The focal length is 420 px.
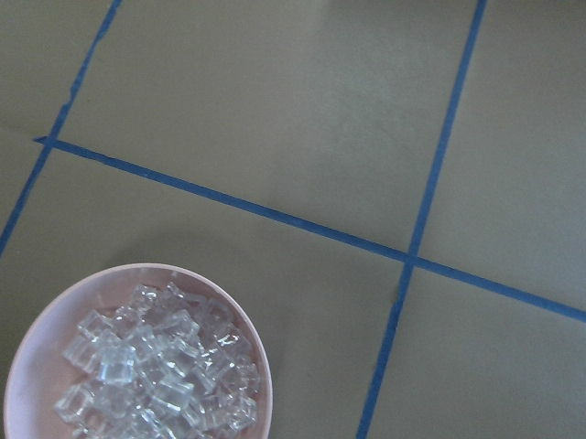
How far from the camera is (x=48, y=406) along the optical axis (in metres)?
0.36

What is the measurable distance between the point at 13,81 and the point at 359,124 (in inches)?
15.40

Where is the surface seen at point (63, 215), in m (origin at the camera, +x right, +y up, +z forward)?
(-0.242, 0.003, 0.444)

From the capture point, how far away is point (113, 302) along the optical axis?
379mm

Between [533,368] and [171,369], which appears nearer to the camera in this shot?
[171,369]

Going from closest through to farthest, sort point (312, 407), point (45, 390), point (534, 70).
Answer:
point (45, 390) < point (312, 407) < point (534, 70)

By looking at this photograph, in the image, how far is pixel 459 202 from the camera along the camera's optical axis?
1.450 ft

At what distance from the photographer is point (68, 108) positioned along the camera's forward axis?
0.47m

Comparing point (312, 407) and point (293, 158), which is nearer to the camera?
point (312, 407)

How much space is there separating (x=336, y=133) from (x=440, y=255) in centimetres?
16.9

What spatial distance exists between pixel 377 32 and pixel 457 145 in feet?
0.52

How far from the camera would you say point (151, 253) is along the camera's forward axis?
435 mm

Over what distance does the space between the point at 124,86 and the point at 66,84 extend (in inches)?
2.62

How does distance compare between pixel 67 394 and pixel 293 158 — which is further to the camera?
pixel 293 158

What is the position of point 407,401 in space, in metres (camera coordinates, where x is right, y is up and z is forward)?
(0.109, -0.175, 0.404)

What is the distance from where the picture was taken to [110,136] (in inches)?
18.13

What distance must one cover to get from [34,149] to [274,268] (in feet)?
0.96

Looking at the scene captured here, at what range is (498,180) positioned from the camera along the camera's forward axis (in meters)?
0.45

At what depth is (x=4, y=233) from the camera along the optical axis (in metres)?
0.44

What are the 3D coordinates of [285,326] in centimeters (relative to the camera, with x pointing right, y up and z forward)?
(-0.9, -10.7, 41.9)

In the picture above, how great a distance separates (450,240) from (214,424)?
28.3cm

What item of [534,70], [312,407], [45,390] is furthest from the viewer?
[534,70]

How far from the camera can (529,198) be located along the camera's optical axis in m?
0.44
